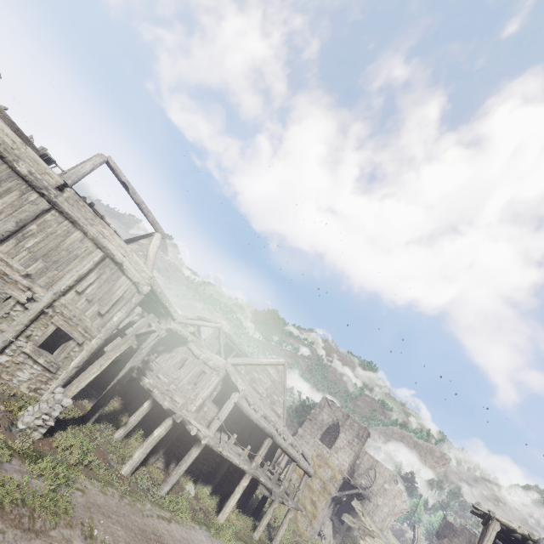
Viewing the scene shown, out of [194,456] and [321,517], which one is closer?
[194,456]

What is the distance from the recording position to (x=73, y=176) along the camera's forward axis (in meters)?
10.5

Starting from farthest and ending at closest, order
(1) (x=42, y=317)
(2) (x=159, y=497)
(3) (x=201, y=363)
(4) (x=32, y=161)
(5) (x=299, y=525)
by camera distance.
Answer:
(5) (x=299, y=525)
(3) (x=201, y=363)
(2) (x=159, y=497)
(1) (x=42, y=317)
(4) (x=32, y=161)

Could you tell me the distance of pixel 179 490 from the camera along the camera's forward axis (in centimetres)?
1372

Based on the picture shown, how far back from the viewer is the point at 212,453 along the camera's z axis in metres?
16.2

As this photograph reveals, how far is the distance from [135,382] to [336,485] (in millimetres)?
22217

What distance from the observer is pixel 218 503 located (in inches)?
648

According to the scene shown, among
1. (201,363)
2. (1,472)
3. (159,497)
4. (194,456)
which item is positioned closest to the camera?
(1,472)

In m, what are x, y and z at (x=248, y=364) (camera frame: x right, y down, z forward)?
(-1.52, 5.98, 17.64)

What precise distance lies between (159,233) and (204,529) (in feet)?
48.8

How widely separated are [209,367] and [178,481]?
5.82 meters

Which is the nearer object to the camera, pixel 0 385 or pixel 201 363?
pixel 0 385

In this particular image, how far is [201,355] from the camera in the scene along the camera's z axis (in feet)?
58.3

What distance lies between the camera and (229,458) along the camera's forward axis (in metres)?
14.0

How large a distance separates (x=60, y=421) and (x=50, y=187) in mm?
8411

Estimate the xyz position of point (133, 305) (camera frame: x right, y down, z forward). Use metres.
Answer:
(-5.94, 1.44, 11.70)

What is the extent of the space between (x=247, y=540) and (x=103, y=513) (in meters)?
11.4

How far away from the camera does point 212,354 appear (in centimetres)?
1752

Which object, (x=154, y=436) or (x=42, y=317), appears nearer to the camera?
(x=42, y=317)

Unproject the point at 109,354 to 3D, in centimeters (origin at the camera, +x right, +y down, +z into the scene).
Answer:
(-562, 286, 939)

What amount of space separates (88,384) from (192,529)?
901cm

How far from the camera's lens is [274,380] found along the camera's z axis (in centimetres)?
1956

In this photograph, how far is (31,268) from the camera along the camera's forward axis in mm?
9242
